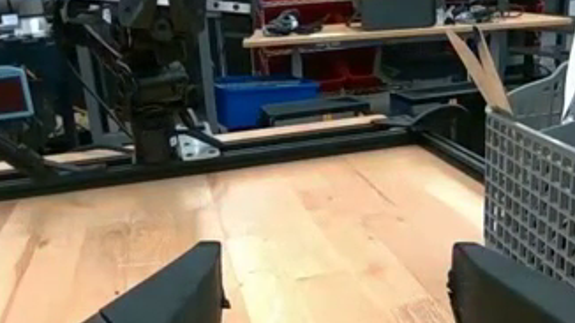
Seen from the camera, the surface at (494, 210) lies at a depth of four hundred seventy millimetres.
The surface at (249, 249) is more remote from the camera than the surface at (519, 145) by one hundred twenty-six millimetres.
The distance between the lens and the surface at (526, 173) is four hundred twelve millimetres.
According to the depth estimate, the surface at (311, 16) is three thousand seven hundred sixty-one millimetres from the camera.
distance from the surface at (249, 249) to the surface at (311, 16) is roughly three thousand three hundred ninety-two millimetres
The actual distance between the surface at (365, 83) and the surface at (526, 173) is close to three thousand three hundred seventy-six millimetres.
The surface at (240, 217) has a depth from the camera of six hundred eleven millimetres.
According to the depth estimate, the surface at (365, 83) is three thousand seven hundred thirty-one millimetres from the camera.
